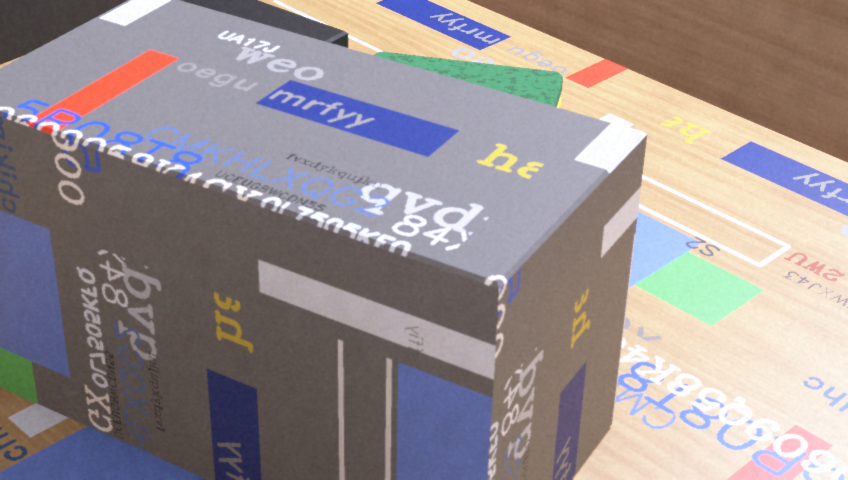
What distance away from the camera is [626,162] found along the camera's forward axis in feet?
0.961

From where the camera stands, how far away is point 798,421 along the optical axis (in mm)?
344

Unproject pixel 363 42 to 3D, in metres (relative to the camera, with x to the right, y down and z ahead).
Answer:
(-0.021, -0.068, 0.508)

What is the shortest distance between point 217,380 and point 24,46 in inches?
9.02

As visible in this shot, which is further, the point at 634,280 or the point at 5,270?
the point at 634,280

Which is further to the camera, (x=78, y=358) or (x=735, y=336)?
(x=735, y=336)

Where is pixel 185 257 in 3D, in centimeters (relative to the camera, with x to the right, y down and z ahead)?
(-4.7, 0.3, 29.1)

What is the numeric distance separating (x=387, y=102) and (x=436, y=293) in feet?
0.198

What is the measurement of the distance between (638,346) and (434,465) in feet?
0.329

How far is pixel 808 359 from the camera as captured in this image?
364mm

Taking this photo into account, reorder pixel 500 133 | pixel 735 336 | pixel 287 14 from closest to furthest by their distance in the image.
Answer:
pixel 500 133, pixel 735 336, pixel 287 14

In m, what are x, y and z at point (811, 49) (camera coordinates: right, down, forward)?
(0.193, -0.095, 0.736)

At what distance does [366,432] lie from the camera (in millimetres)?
288

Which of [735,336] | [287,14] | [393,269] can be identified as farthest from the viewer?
[287,14]

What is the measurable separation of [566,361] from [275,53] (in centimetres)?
9.4

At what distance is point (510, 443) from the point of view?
0.282 metres

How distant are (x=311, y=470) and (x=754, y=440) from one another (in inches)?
4.13

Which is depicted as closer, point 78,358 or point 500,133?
point 500,133

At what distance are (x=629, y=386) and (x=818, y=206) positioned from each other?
0.105 meters

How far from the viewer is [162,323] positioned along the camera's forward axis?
30.4 centimetres

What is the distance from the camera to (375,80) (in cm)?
31.5

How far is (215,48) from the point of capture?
1.070 feet

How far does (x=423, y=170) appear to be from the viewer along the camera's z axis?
0.931 feet
